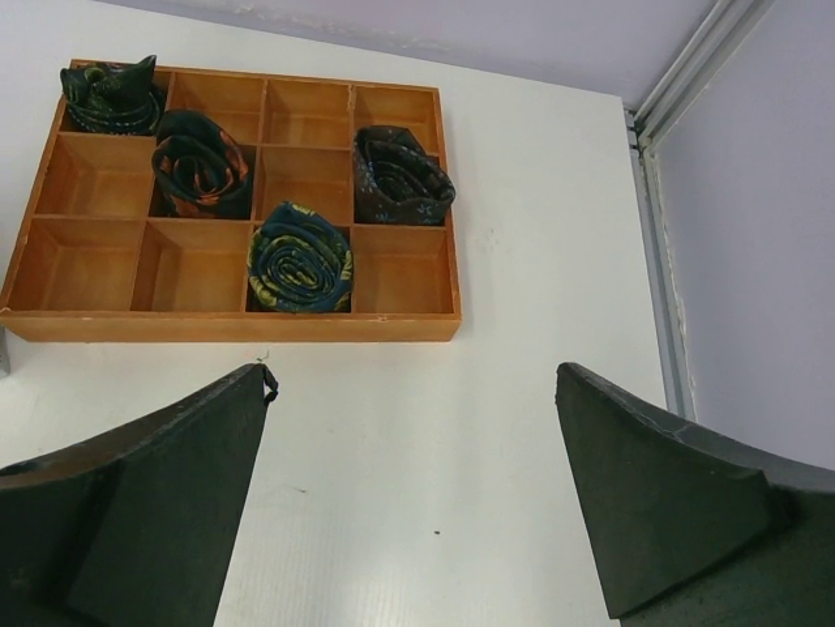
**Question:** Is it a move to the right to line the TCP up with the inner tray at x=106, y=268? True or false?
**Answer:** False

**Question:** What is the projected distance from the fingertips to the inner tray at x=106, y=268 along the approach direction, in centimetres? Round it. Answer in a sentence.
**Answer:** The approach-axis offset between the TCP and the inner tray at x=106, y=268 is 22 cm.

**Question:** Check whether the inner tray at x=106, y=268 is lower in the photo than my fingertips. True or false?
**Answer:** False.

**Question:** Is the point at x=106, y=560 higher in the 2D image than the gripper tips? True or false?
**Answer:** False.

